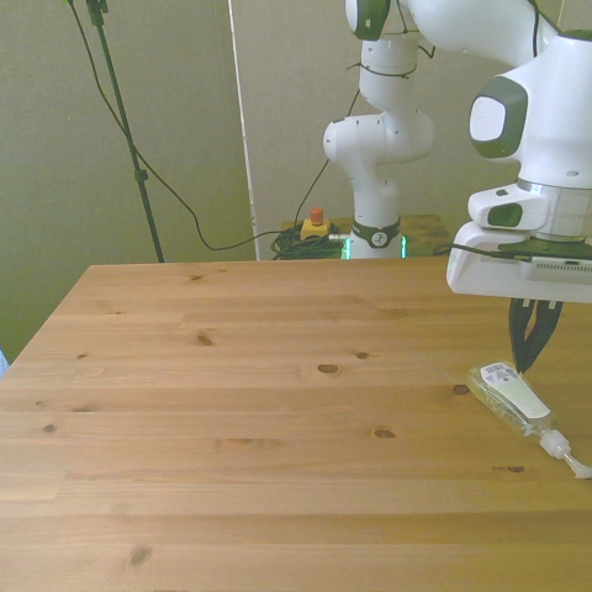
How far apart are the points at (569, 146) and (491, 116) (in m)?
0.10
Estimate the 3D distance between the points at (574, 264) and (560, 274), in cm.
1.6
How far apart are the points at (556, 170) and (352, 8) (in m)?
0.49
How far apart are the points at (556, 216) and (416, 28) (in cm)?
48.8
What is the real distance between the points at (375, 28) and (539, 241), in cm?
48.8
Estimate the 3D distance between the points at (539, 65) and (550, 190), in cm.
11.9
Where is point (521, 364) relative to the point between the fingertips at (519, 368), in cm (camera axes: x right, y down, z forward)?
-0.5, -0.6, -1.4
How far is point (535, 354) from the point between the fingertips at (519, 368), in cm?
3.0
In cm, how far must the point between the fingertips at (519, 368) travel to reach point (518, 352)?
3.0
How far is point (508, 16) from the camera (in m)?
0.61
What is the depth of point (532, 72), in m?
0.47
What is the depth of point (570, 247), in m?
0.48
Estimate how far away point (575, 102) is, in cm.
42.5
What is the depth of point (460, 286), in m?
0.53
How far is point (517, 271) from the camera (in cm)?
51.1
